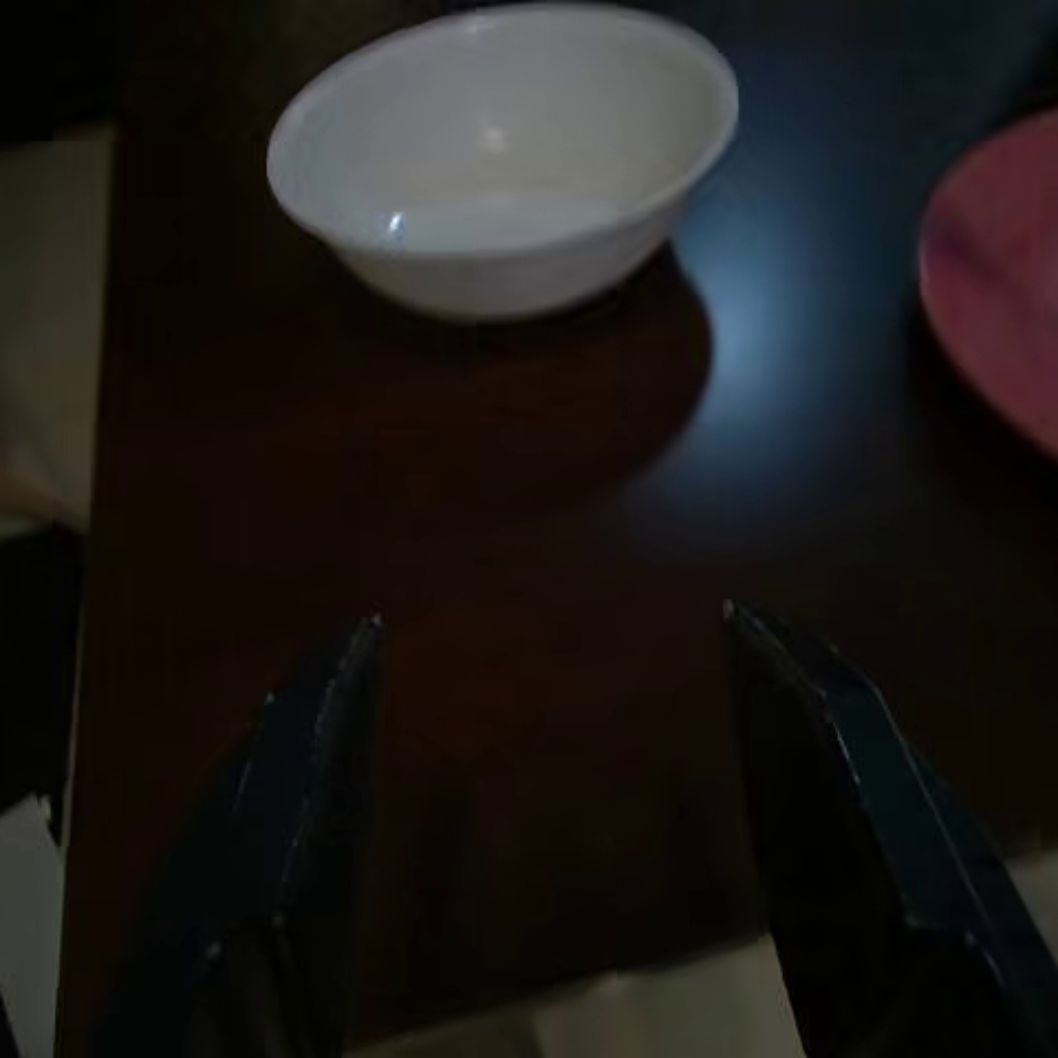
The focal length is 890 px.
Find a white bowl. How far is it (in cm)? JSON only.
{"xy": [512, 150], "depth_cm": 34.1}
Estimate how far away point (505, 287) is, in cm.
26.5
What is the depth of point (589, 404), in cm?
27.2
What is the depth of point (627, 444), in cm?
26.0
